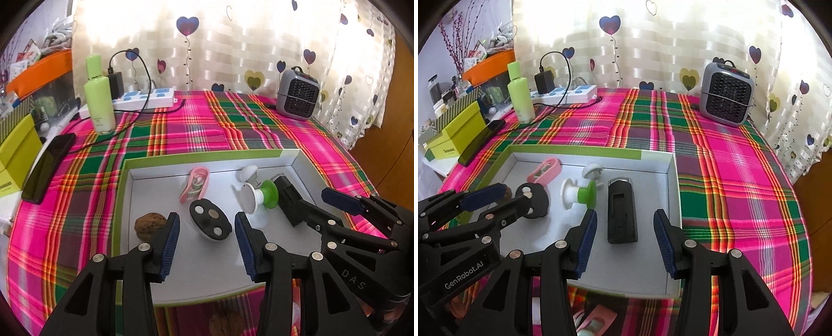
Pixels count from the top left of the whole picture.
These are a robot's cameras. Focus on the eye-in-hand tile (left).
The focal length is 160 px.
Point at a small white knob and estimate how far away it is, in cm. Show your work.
Location: (247, 173)
Edge pixels: (239, 179), (255, 165)
Size in the image = sqrt((255 - 239)**2 + (179 - 165)**2) = 21 px
Physical size ~ 2.5 cm
Distance = focal length * physical size / size in the image = 160 * 2.5 / 21 = 19.0 cm
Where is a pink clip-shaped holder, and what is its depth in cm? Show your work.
Location: (195, 184)
Edge pixels: (187, 183), (206, 191)
Size in the image = sqrt((206 - 187)**2 + (191 - 183)**2) = 21 px
Physical size ~ 2.2 cm
Distance = focal length * physical size / size in the image = 160 * 2.2 / 21 = 16.8 cm
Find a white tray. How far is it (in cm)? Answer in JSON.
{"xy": [196, 271], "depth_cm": 12.5}
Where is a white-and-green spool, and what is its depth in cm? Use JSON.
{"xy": [260, 196], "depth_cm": 15.6}
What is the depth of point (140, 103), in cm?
30.8
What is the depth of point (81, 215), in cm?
14.5
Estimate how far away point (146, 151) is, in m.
0.225
